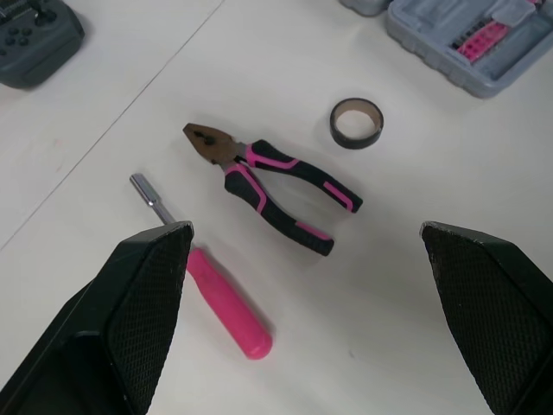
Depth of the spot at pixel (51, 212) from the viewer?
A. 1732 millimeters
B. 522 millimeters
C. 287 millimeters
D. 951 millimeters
C
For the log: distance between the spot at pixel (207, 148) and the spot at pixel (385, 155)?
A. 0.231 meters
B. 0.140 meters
B
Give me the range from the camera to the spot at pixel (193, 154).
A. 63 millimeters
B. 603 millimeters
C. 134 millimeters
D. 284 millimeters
D
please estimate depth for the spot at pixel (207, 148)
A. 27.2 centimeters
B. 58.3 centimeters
A
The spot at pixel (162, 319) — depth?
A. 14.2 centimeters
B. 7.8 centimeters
B
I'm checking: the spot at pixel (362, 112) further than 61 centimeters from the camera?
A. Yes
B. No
B
